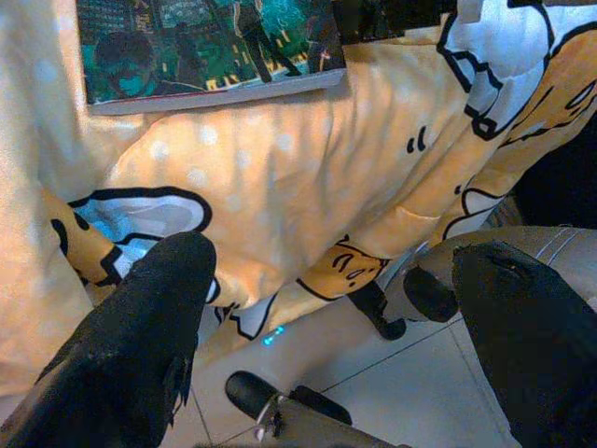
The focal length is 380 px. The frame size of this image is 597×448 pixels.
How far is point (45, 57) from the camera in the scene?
0.652 feet

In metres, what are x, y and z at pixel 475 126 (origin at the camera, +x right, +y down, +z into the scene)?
(0.148, -0.085, 0.325)

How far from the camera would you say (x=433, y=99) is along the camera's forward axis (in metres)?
0.270

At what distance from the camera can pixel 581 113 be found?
0.405 m

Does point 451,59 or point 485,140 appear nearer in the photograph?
point 451,59

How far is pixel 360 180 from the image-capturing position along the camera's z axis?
28.6 cm

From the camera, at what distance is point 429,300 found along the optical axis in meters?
0.476

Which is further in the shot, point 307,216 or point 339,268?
point 339,268

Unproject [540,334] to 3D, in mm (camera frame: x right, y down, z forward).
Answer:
(43, 20, 68)

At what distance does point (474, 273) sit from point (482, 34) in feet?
0.813

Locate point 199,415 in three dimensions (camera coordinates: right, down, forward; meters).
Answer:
(-0.193, 0.355, 0.703)

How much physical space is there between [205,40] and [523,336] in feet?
0.689

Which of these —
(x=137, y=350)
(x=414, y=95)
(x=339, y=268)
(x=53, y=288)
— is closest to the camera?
(x=137, y=350)

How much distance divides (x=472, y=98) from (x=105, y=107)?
0.253 metres

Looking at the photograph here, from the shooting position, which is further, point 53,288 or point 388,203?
point 388,203

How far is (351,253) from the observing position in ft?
1.649

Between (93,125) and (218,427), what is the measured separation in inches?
25.92

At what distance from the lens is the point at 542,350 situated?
6.7 centimetres

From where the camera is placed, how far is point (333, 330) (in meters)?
0.786

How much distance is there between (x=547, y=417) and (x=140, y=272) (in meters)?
0.078

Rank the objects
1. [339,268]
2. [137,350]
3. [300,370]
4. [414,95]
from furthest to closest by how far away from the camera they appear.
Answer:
[300,370] > [339,268] > [414,95] > [137,350]

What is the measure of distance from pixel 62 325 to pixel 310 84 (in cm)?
18.3

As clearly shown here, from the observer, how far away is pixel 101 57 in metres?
0.201
